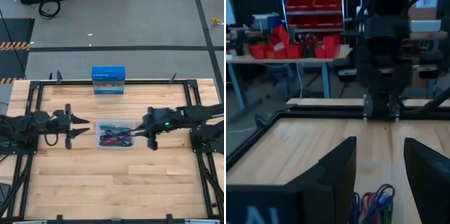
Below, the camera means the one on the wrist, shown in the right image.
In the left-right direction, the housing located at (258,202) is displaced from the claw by 2.8 centimetres left.
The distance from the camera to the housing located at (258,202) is 3.4 centimetres.
